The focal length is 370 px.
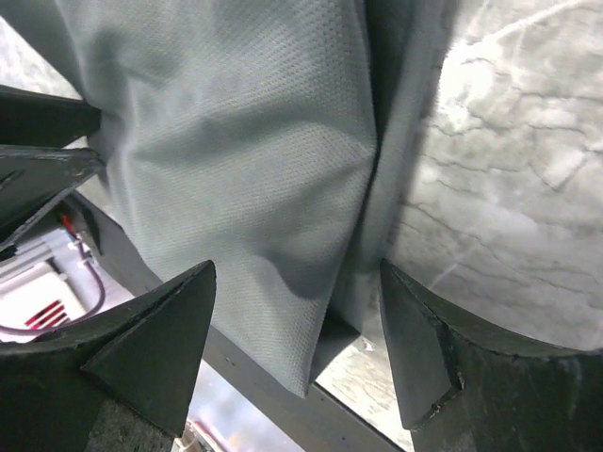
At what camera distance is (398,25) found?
0.095 meters

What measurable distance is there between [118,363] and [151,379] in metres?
0.018

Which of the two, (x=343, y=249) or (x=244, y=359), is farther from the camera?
(x=244, y=359)

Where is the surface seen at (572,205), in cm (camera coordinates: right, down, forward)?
(6.7, -0.5, 9.4)

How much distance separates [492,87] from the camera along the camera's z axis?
0.092 m

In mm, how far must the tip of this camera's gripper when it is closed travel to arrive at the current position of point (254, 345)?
45

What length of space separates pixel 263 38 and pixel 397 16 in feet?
0.121

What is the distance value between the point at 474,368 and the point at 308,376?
10.7 cm

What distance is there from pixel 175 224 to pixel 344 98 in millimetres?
115

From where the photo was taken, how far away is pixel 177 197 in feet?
0.580

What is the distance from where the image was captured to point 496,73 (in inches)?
3.54

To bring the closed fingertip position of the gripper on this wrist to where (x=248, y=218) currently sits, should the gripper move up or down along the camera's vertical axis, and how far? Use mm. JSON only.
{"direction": "up", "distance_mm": 21}

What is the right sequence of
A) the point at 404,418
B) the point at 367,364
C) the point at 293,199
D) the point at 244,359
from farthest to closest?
the point at 244,359 → the point at 367,364 → the point at 293,199 → the point at 404,418

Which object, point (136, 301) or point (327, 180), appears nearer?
point (136, 301)

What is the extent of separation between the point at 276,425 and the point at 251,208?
0.276m

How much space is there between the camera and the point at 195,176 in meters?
0.164

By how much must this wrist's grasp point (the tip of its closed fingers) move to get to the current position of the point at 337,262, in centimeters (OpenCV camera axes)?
(1.6, -0.4, -0.8)

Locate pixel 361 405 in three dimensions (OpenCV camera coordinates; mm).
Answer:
(31, 109, 221)

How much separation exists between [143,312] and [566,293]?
11.6 cm

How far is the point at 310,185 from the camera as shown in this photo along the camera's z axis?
12.7 cm

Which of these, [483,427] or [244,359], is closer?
[483,427]

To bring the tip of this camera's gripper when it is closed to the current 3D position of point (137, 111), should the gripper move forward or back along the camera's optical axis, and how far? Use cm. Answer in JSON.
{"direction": "forward", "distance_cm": 2.7}

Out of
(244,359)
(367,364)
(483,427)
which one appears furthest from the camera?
(244,359)

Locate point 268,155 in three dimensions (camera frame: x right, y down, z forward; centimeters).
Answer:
(-1.4, -2.4, 13.2)

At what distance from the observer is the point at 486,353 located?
60 mm

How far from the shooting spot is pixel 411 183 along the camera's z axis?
121mm

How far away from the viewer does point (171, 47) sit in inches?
5.36
